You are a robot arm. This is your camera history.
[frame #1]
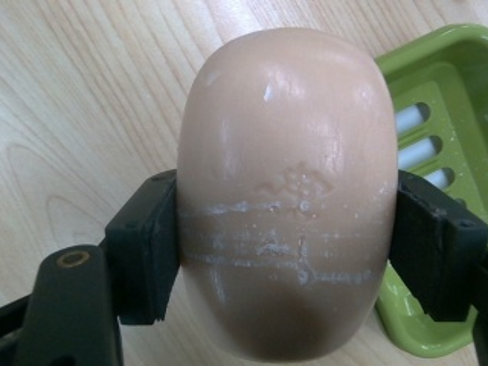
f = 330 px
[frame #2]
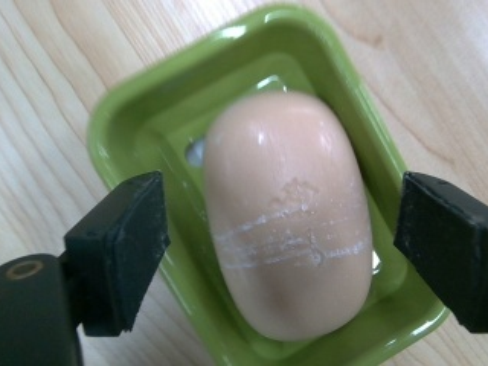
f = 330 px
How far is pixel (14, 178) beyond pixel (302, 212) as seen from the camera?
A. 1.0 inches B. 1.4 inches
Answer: B
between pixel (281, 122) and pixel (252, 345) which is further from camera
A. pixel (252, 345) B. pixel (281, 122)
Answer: A
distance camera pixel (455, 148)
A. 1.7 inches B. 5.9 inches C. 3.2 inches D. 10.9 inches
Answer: B
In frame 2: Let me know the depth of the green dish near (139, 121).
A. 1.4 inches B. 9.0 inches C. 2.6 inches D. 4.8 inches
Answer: D
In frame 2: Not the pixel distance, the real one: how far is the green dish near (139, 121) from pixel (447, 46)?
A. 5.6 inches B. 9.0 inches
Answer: A
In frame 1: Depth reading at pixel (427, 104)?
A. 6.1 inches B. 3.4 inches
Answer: A
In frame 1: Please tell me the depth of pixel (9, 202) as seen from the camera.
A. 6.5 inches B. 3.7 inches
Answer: A
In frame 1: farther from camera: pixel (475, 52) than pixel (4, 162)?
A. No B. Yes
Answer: A
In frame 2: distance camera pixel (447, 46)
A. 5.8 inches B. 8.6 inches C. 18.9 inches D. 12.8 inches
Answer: A
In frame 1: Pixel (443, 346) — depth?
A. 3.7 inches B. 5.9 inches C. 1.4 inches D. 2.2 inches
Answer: B
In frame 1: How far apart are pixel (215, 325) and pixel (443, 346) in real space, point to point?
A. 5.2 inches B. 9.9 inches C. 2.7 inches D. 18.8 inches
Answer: A
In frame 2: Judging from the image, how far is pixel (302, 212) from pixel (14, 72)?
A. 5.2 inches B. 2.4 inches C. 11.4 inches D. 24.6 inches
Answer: A
